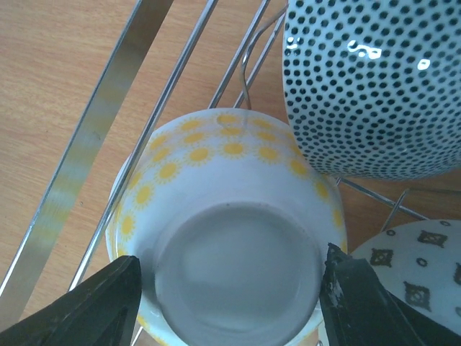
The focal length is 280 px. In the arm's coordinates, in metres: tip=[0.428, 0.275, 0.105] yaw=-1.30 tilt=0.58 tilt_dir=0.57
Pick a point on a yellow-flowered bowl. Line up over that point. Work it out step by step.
Yellow-flowered bowl: pixel (225, 213)
Spot straight below the gripper: (230, 271)
Error right in the picture ≈ 0.000 m
Error up in the picture ≈ 0.020 m
Picture right, in the arm's axes = (cos(yaw), sin(yaw)) = (cos(-1.30), sin(-1.30)) = (0.267, -0.964)
Picture up, in the arm's axes = (-sin(yaw), cos(yaw)) = (0.964, 0.267)
Move = error right × picture right + error up × picture up = 0.000 × (0.267, -0.964) + 0.020 × (0.964, 0.267) = (0.019, 0.005) m
New position = tip + move = (0.428, 0.275) + (0.019, 0.005) = (0.447, 0.280) m
Distance to move = √(0.019² + 0.005²) = 0.01965 m
Already lined up (within 0.02 m)? 0.01965 < 0.02, so yes
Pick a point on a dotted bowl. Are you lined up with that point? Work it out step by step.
Dotted bowl: pixel (372, 68)
Spot straight below the gripper: (230, 271)
Error right in the picture ≈ 0.044 m
Error up in the picture ≈ 0.060 m
Picture right, in the arm's axes = (cos(yaw), sin(yaw)) = (cos(-1.30), sin(-1.30)) = (0.267, -0.964)
Picture up, in the arm's axes = (-sin(yaw), cos(yaw)) = (0.964, 0.267)
Move = error right × picture right + error up × picture up = 0.044 × (0.267, -0.964) + 0.060 × (0.964, 0.267) = (0.070, -0.026) m
New position = tip + move = (0.428, 0.275) + (0.070, -0.026) = (0.498, 0.249) m
Distance to move = √(0.070² + (-0.026)²) = 0.075 m
Lined up (within 0.02 m)? 0.075 ≥ 0.02, so no
